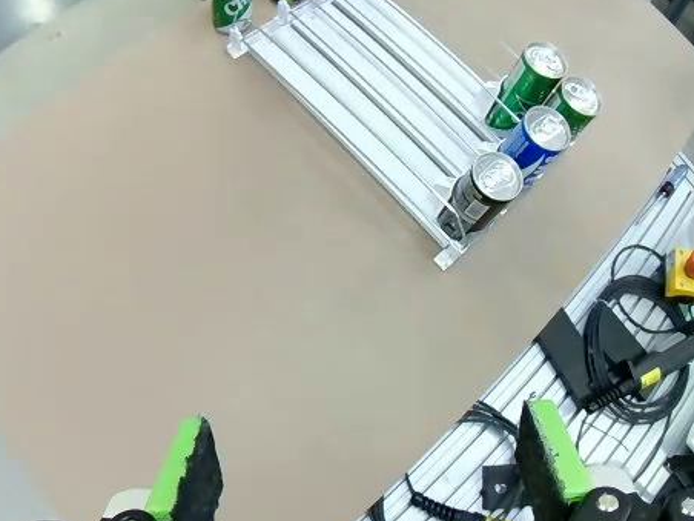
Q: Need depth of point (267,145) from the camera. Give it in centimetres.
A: Looks like 62.1 cm.
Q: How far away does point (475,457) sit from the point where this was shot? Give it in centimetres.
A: Somewhere near 69.1 cm.
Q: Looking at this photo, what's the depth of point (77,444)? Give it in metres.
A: Around 0.489 m.
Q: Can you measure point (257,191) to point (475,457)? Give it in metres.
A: Around 0.437 m.
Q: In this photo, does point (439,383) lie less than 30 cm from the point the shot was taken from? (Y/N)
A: N
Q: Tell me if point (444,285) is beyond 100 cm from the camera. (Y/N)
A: N
